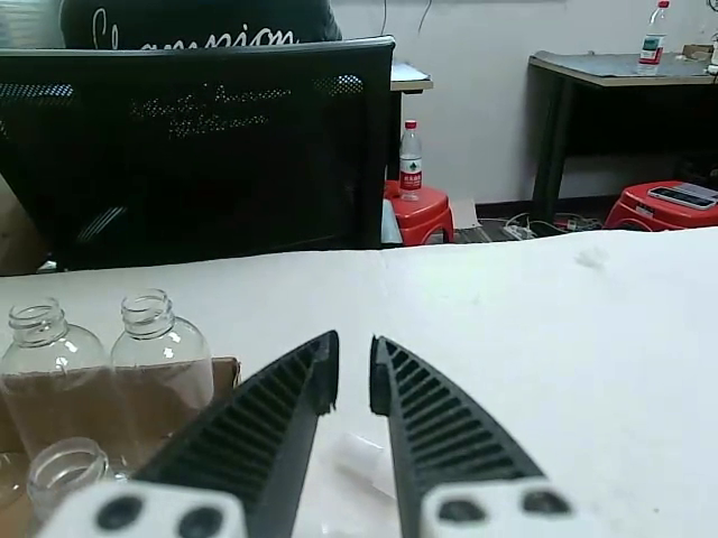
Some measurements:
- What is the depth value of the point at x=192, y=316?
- around 396 mm
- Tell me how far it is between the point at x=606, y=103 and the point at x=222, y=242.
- around 1709 mm
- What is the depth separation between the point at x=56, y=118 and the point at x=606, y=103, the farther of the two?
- around 1341 mm
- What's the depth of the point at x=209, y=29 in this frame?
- around 709 mm
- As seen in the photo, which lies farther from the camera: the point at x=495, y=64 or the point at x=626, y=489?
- the point at x=495, y=64
